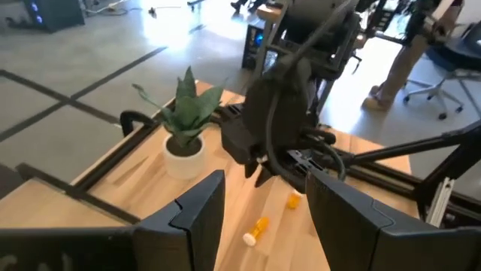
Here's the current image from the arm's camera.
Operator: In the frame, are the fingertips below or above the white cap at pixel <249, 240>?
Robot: Above
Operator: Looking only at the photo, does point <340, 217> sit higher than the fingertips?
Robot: No
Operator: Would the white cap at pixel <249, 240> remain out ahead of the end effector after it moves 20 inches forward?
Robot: No
